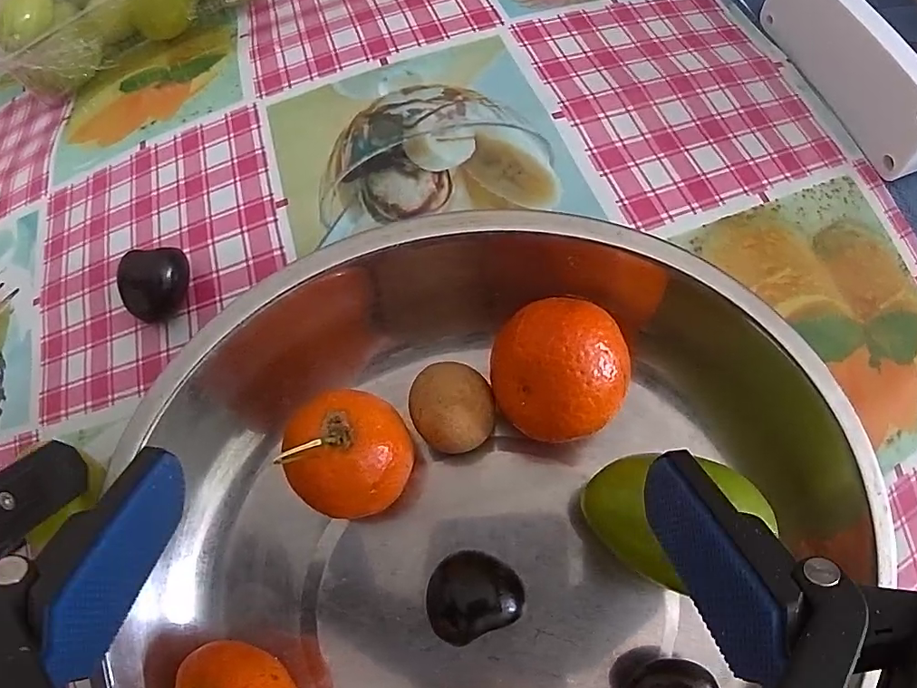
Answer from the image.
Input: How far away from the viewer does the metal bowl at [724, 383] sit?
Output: I'd say 14.8 cm.
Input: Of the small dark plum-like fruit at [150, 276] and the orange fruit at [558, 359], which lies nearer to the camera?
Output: The orange fruit is the nearer one.
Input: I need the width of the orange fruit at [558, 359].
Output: Just about 3.8 cm.
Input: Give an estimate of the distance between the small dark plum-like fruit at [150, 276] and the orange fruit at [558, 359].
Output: roughly 14.1 cm
